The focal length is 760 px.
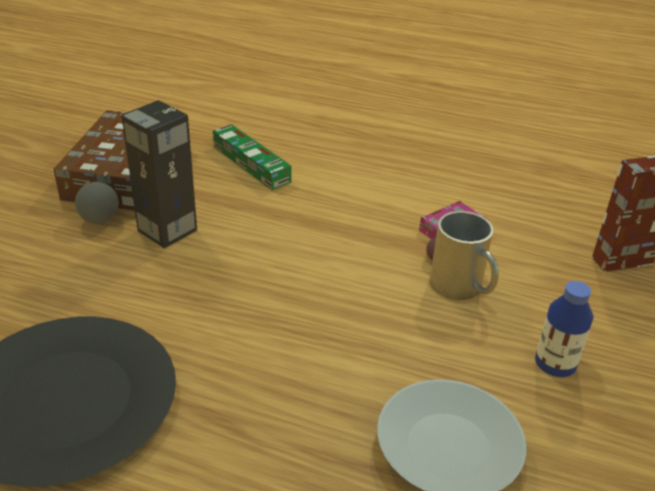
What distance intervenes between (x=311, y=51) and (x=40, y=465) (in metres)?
1.235

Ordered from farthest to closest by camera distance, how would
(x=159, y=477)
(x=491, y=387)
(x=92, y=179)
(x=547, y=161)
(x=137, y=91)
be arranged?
(x=137, y=91)
(x=547, y=161)
(x=92, y=179)
(x=491, y=387)
(x=159, y=477)

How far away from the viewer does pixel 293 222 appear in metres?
1.243

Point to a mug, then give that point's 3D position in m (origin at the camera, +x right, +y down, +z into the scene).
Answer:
(463, 257), at (0.188, 0.017, 1.056)

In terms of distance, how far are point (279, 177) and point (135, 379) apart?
487 millimetres

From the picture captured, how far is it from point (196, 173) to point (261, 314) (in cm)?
39.3

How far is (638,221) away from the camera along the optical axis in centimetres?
111.9

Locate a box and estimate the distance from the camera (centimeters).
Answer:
(638, 211), 110.7 centimeters

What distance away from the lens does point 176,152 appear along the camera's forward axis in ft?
3.618

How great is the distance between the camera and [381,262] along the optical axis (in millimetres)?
1166

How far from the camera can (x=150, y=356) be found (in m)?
0.973

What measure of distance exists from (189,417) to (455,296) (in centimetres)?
42.0

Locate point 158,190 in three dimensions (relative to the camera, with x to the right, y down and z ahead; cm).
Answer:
(-24.8, -8.0, 110.9)

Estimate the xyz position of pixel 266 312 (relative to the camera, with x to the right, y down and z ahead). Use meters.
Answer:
(-0.086, 0.094, 1.067)

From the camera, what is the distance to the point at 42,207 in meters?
1.251

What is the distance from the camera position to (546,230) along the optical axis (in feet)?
4.104

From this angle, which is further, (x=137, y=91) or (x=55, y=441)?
(x=137, y=91)

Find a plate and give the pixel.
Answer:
[60,401]

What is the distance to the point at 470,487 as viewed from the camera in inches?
32.85

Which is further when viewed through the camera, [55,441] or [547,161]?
[547,161]
